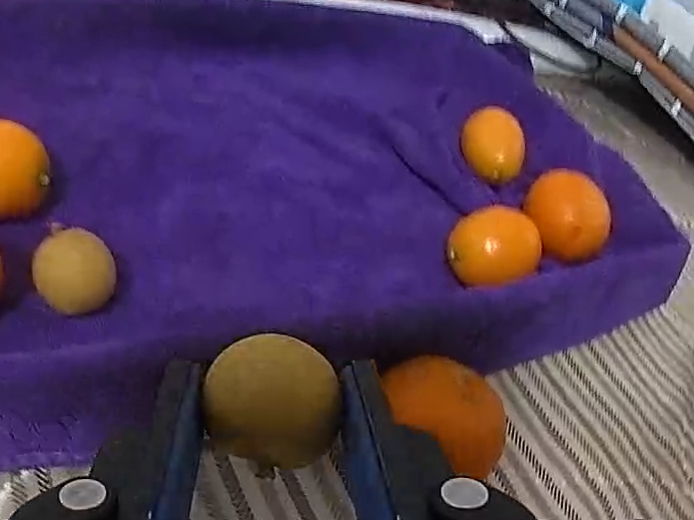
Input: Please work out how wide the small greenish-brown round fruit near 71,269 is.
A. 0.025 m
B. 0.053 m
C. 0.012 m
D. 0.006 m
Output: A. 0.025 m
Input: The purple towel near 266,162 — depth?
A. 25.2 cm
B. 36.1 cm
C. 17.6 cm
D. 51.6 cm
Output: A. 25.2 cm
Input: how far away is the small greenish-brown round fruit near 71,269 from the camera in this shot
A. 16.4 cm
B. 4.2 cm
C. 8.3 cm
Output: A. 16.4 cm
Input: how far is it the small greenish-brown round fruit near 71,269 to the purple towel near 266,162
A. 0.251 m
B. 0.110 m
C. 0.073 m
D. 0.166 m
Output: B. 0.110 m
